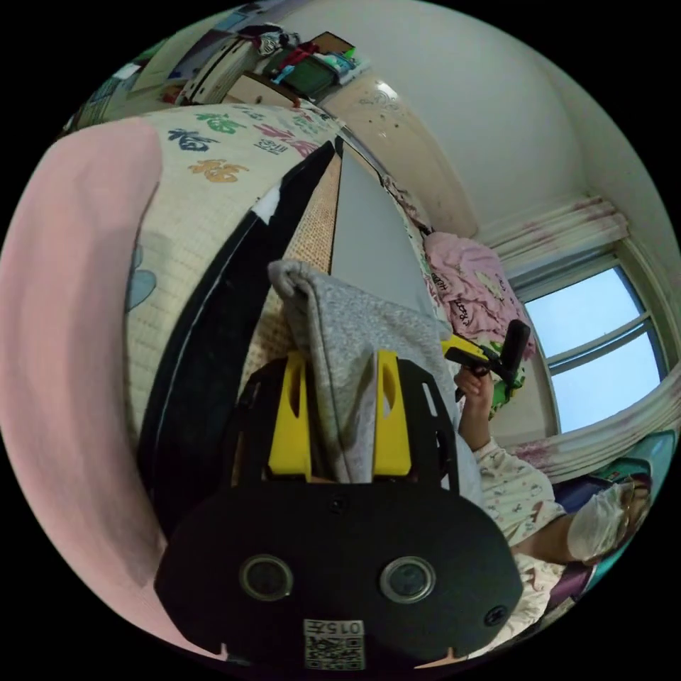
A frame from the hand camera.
Prompt: What's the distance to the spot at [508, 300] from the camera position?
Response: From where the picture was taken, the spot at [508, 300] is about 1.262 m away.

Prompt: What's the camera's distance to the spot at [457, 289]?
Response: Seen from the camera, the spot at [457, 289] lies at a depth of 1.142 m.

Prompt: Give the depth of the spot at [323, 225] relative to the camera.
Response: The distance between the lens and the spot at [323, 225] is 0.352 m.

Prompt: please estimate depth for the spot at [364, 279]
Response: The camera's distance to the spot at [364, 279] comes out to 0.397 m.

Prompt: I'm checking: the spot at [204, 305] further than 0.35 m from the camera? Yes or no?
Response: No.

Prompt: In this image, which is closer: the spot at [229, 241] or the spot at [185, 369]?
Response: Between the spot at [229, 241] and the spot at [185, 369], the one closer to the camera is the spot at [185, 369].

Prompt: What is the direct line distance between the spot at [185, 369] and the spot at [229, 241]?
Response: The straight-line distance between the spot at [185, 369] and the spot at [229, 241] is 0.144 m.

